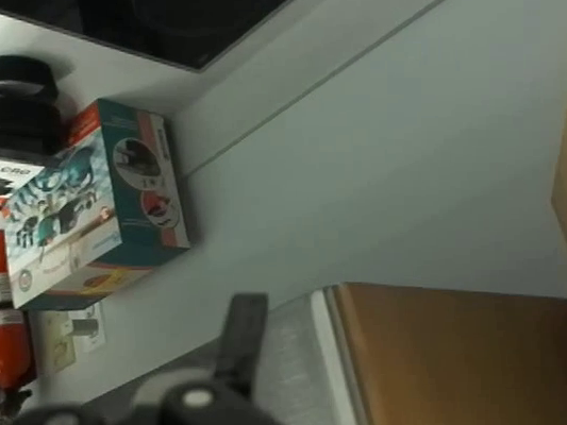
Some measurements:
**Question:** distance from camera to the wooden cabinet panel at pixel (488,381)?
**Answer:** approx. 359 mm

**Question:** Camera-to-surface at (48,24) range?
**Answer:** approx. 1025 mm

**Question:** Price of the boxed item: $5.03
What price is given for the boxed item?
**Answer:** $5.03

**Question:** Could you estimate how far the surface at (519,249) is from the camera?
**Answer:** approx. 919 mm

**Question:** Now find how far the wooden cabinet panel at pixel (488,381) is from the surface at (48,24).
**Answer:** approx. 840 mm

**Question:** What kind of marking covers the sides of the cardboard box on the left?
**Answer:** Printed pictures

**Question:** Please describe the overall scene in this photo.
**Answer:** The view is tilted and shows what looks like a kitchen, with a pale wall running across the middle. A printed box stands on the left near a glossy black surface, and brown panels are at the right and lower right. Part of a dark gripper is blurred at the bottom.

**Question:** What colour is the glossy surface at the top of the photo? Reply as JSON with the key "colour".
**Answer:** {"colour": "black"}

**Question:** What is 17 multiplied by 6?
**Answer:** 102

